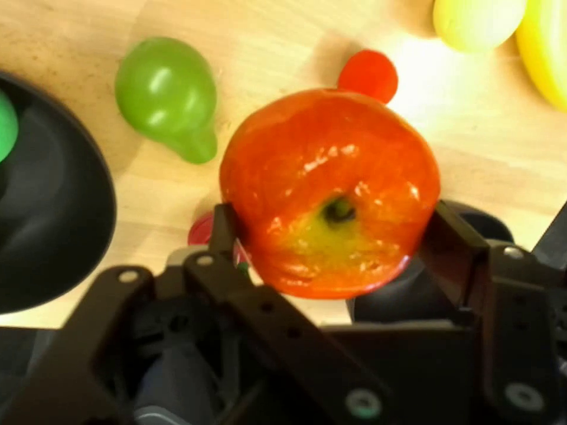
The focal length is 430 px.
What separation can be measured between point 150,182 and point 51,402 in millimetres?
279

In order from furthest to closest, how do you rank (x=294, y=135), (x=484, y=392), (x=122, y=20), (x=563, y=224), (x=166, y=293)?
(x=563, y=224) → (x=122, y=20) → (x=294, y=135) → (x=166, y=293) → (x=484, y=392)

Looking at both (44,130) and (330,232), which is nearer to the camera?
(330,232)

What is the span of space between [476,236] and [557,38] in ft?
0.951

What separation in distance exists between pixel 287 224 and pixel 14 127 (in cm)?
20.5

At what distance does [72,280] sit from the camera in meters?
0.296

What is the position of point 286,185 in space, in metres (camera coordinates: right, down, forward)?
(0.001, -0.009, 0.144)

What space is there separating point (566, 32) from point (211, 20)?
27.2 cm

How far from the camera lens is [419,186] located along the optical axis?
14.7cm

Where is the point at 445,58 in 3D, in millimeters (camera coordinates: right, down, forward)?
(130, -124, 354)

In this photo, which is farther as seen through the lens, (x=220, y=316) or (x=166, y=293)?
(x=166, y=293)

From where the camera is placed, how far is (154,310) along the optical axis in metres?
0.110

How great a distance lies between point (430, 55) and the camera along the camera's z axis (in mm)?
349

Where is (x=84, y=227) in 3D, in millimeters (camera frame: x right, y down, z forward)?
(-143, 11, 307)

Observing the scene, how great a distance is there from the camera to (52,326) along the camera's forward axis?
1.247ft

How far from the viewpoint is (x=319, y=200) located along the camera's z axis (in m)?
0.146

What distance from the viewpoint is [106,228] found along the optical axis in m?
0.286

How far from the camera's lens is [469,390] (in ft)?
0.250

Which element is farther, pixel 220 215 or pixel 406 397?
pixel 220 215

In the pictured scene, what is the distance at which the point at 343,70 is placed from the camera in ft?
1.065

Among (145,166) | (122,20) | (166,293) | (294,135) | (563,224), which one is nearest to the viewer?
(166,293)

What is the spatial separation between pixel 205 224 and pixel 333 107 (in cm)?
22.4

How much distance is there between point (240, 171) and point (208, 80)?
134 millimetres
